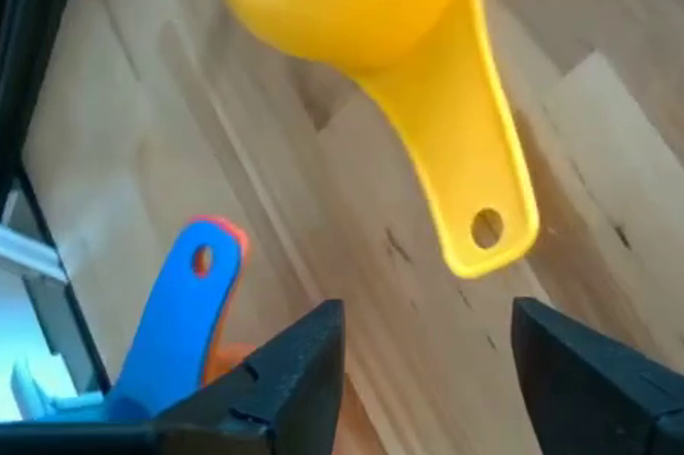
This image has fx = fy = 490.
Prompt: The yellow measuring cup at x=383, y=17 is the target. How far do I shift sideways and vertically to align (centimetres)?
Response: Left: 1.2 cm, up: 6.3 cm

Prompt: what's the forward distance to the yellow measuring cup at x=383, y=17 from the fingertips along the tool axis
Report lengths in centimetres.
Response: 4.2 cm

